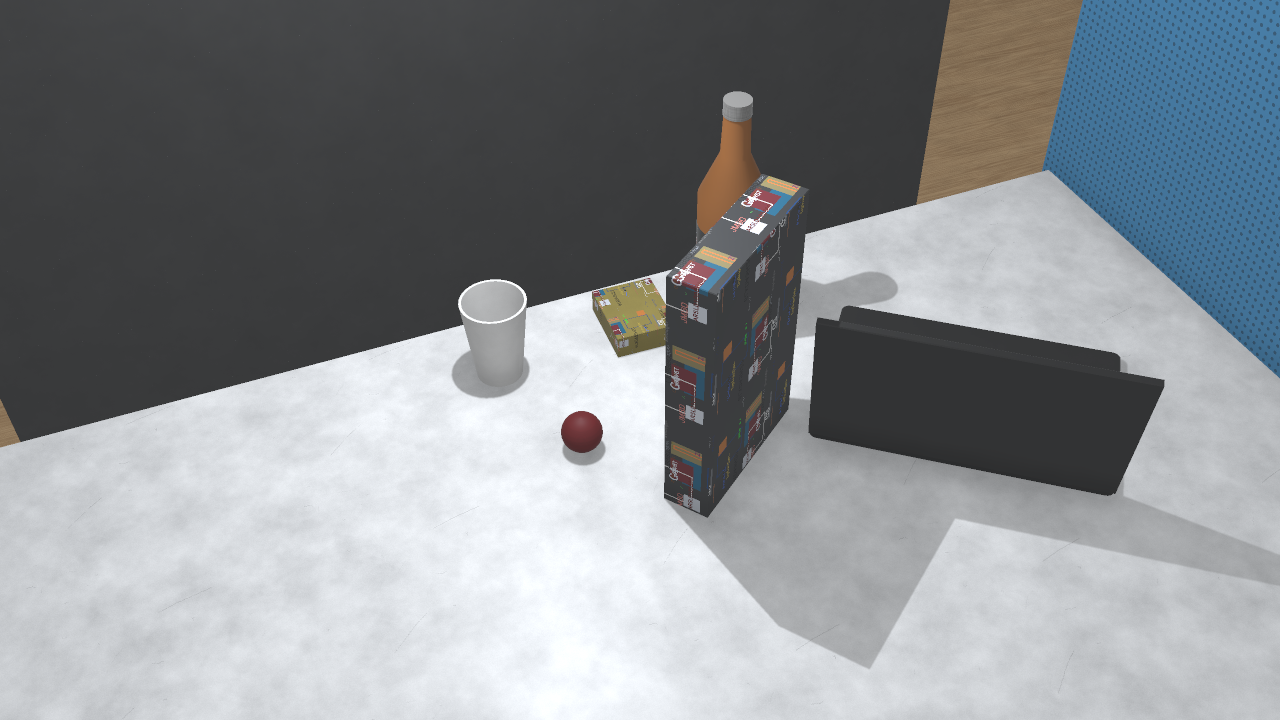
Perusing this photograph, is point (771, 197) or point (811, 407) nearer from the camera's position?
point (771, 197)

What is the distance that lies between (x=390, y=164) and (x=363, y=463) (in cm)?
49.7

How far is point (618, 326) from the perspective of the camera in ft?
4.880

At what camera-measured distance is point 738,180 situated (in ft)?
4.478

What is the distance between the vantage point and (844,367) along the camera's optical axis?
128.1 centimetres

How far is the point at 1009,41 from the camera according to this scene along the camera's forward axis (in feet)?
12.161

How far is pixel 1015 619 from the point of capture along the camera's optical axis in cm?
122.7

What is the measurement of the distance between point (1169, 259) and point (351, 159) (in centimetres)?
101.4

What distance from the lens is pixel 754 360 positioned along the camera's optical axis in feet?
4.167

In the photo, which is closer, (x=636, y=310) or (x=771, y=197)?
(x=771, y=197)

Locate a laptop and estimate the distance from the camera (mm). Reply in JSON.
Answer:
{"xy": [978, 399], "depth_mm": 1263}

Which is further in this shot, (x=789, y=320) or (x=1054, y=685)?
(x=789, y=320)

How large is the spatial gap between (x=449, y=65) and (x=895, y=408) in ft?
2.395

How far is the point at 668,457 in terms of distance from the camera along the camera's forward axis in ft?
4.242

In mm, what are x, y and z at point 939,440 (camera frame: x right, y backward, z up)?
(302, -1337, -81)

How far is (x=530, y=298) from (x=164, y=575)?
2.633 feet

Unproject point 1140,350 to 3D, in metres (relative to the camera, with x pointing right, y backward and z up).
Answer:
(0.565, -1.495, 0.011)

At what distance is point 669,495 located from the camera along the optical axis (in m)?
1.330
